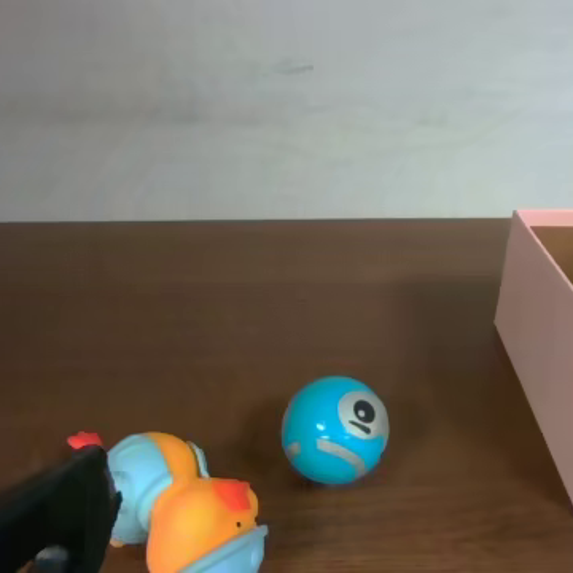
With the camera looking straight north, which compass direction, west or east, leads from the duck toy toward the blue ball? East.
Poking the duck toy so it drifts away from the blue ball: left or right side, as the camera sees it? Right.
